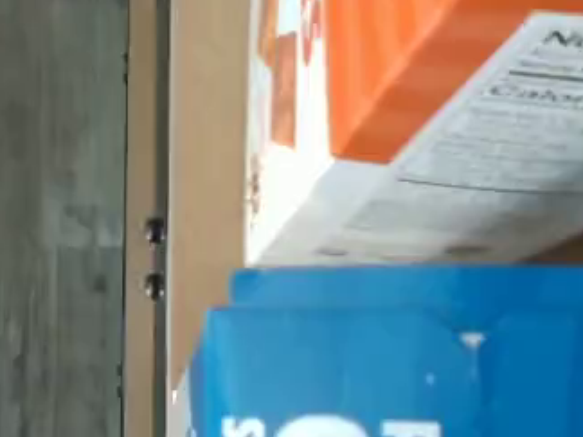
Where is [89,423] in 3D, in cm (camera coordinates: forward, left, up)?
(100.7, 19.0, -19.3)

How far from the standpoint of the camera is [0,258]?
102.8 cm

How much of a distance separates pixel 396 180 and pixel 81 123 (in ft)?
2.908

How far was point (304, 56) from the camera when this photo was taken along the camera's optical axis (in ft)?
0.769

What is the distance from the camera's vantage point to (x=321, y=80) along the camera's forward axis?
21.6 cm

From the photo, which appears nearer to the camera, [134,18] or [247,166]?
[247,166]

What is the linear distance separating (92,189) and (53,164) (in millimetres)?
47

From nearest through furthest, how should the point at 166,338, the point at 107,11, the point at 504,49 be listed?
the point at 504,49
the point at 166,338
the point at 107,11

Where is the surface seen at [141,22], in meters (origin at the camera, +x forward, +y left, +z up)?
(1.044, 0.145, 0.190)

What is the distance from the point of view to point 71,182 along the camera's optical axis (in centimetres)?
105.6

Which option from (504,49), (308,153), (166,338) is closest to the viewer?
(504,49)

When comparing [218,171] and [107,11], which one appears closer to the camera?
[218,171]

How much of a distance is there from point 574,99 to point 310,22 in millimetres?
75

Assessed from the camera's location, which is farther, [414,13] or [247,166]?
[247,166]

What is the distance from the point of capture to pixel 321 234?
0.900 feet

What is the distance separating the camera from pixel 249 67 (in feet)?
1.133

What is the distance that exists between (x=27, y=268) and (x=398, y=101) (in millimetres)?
900

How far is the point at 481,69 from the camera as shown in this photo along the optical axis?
15.9cm

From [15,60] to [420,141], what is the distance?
3.089 ft

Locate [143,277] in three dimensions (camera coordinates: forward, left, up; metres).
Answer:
(0.971, 0.134, -0.054)

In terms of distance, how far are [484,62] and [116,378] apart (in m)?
0.903

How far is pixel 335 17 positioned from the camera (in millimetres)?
204

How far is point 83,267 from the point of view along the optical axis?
1.039m
